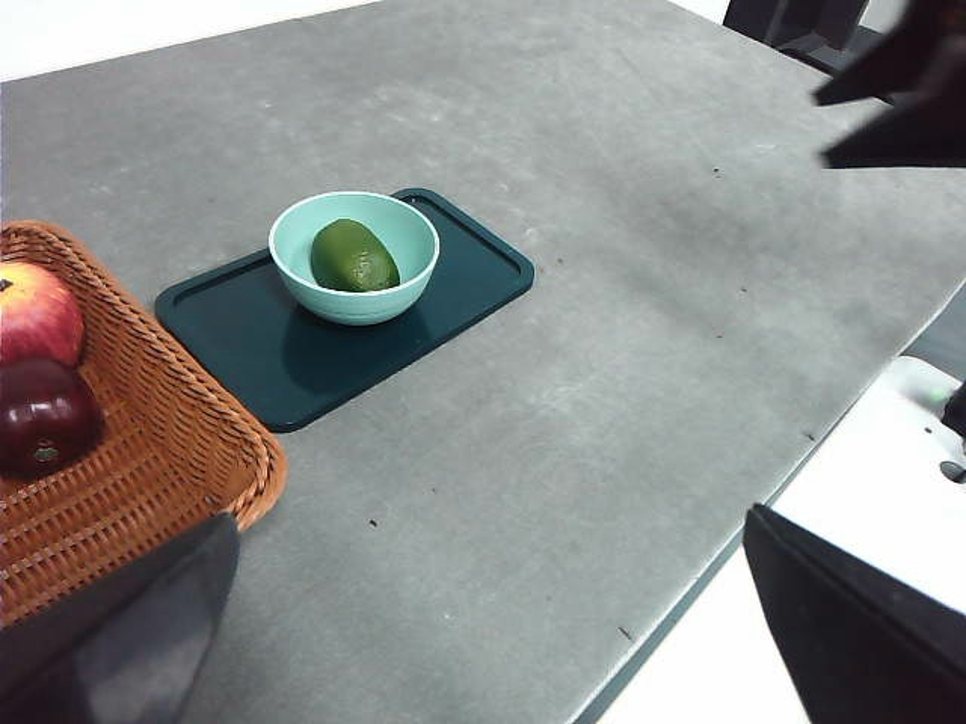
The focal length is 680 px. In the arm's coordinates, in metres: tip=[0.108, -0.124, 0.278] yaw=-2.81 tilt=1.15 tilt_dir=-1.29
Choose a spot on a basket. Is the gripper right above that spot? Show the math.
Basket: at (138, 451)
Going straight down, the gripper lands: below the picture
Gap right in the picture ≈ -0.194 m
Gap up in the picture ≈ 0.194 m
Picture right, in the arm's axes = (cos(yaw), sin(yaw)) = (cos(-2.81), sin(-2.81)) = (-0.946, -0.326)
Picture up, in the arm's axes = (-sin(yaw), cos(yaw)) = (0.326, -0.946)
Move = gap right × picture right + gap up × picture up = -0.194 × (-0.946, -0.326) + 0.194 × (0.326, -0.946) = (0.247, -0.120) m
Target = tip + move = (0.108, -0.124) + (0.247, -0.120) = (0.355, -0.244) m
Distance to move = √(0.247² + (-0.120)²) = 0.275 m
Lined up (within 0.02 m)? 0.275 ≥ 0.02, so no
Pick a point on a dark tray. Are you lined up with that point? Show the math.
Dark tray: at (287, 364)
Going straight down, the gripper lands: below the picture
Gap right in the picture ≈ -0.123 m
Gap up in the picture ≈ 0.280 m
Picture right, in the arm's axes = (cos(yaw), sin(yaw)) = (cos(-2.81), sin(-2.81)) = (-0.946, -0.326)
Picture up, in the arm's axes = (-sin(yaw), cos(yaw)) = (0.326, -0.946)
Move = gap right × picture right + gap up × picture up = -0.123 × (-0.946, -0.326) + 0.280 × (0.326, -0.946) = (0.208, -0.225) m
Target = tip + move = (0.108, -0.124) + (0.208, -0.225) = (0.316, -0.349) m
Distance to move = √(0.208² + (-0.225)²) = 0.306 m
Lined up (within 0.02 m)? 0.306 ≥ 0.02, so no
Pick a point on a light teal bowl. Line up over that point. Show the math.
Light teal bowl: at (396, 293)
Going straight down, the gripper lands: below the picture
Gap right in the picture ≈ -0.050 m
Gap up in the picture ≈ 0.315 m
Picture right, in the arm's axes = (cos(yaw), sin(yaw)) = (cos(-2.81), sin(-2.81)) = (-0.946, -0.326)
Picture up, in the arm's axes = (-sin(yaw), cos(yaw)) = (0.326, -0.946)
Move = gap right × picture right + gap up × picture up = -0.050 × (-0.946, -0.326) + 0.315 × (0.326, -0.946) = (0.150, -0.282) m
Target = tip + move = (0.108, -0.124) + (0.150, -0.282) = (0.258, -0.406) m
Distance to move = √(0.150² + (-0.282)²) = 0.319 m
Already lined up (within 0.02 m)? 0.319 ≥ 0.02, so no
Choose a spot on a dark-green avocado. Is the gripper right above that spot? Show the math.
Dark-green avocado: at (353, 257)
Going straight down, the gripper lands: below the picture
Gap right in the picture ≈ -0.084 m
Gap up in the picture ≈ 0.347 m
Picture right, in the arm's axes = (cos(yaw), sin(yaw)) = (cos(-2.81), sin(-2.81)) = (-0.946, -0.326)
Picture up, in the arm's axes = (-sin(yaw), cos(yaw)) = (0.326, -0.946)
Move = gap right × picture right + gap up × picture up = -0.084 × (-0.946, -0.326) + 0.347 × (0.326, -0.946) = (0.193, -0.301) m
Target = tip + move = (0.108, -0.124) + (0.193, -0.301) = (0.301, -0.425) m
Distance to move = √(0.193² + (-0.301)²) = 0.358 m
Lined up (within 0.02 m)? 0.358 ≥ 0.02, so no
